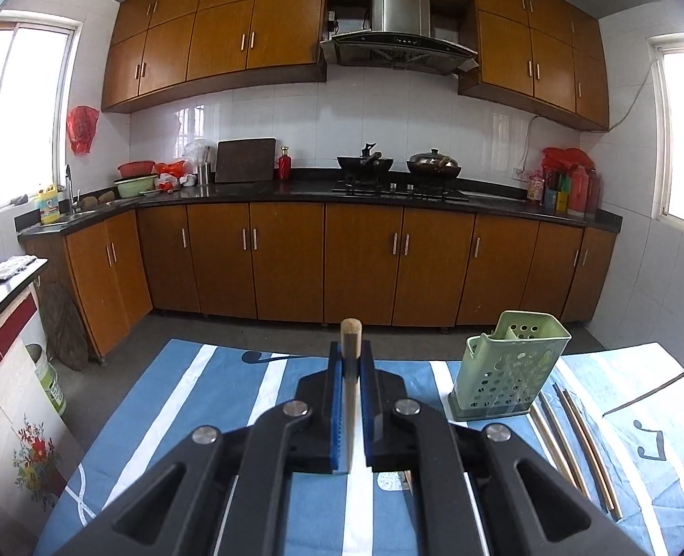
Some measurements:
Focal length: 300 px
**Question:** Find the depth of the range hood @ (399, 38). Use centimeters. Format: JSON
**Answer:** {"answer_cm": 112.6}

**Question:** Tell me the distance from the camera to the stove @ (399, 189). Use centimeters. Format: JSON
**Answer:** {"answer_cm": 151.4}

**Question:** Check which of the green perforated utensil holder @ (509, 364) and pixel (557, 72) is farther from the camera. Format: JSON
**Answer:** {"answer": "pixel (557, 72)"}

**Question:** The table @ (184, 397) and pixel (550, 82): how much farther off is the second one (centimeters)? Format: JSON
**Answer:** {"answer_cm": 81.9}

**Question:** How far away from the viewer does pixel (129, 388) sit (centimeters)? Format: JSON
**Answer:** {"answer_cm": 107.8}

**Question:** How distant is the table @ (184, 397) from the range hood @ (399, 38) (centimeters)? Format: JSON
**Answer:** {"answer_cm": 168.6}

